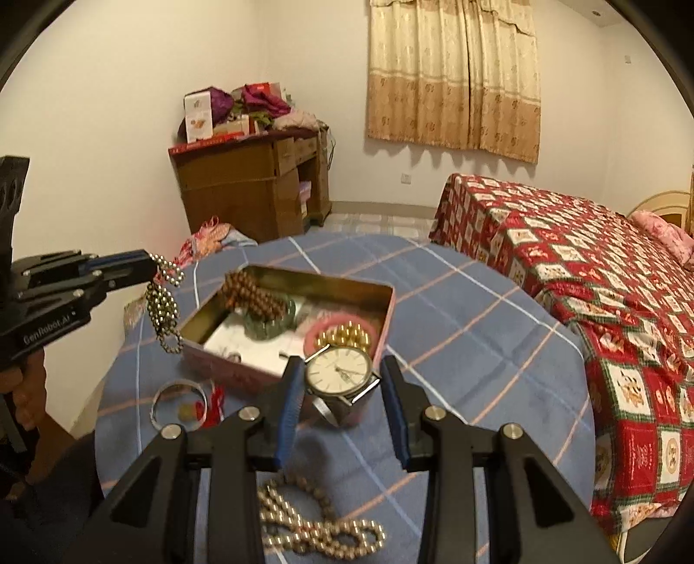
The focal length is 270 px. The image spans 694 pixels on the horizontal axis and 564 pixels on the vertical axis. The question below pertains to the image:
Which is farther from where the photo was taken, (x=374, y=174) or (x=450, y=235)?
(x=374, y=174)

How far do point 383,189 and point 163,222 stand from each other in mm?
1769

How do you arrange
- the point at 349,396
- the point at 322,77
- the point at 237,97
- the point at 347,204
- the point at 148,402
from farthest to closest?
1. the point at 347,204
2. the point at 322,77
3. the point at 237,97
4. the point at 148,402
5. the point at 349,396

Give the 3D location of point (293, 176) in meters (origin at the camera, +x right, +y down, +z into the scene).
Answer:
(-0.244, -0.639, 1.317)

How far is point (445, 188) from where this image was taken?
4.396 feet

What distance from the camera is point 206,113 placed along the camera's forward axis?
3.168ft

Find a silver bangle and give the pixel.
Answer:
(178, 383)

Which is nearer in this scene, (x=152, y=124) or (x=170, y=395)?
(x=170, y=395)

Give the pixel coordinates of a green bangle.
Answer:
[269, 326]

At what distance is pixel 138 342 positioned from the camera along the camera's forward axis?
10.53 inches

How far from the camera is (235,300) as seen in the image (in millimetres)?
295

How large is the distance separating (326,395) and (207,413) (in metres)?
0.161

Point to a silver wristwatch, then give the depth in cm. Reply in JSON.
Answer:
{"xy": [338, 373], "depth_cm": 11.7}

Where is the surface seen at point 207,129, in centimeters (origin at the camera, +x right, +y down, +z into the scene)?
(-65.4, -83.0, 101.5)

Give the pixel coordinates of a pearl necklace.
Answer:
(321, 529)

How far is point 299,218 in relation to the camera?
4.956ft

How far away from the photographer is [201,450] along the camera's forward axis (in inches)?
2.25

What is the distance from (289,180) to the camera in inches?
50.16

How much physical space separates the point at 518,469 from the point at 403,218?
236.3cm

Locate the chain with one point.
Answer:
(163, 313)

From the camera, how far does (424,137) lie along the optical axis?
1.763m

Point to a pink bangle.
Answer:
[312, 339]

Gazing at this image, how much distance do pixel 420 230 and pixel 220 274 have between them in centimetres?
190.4
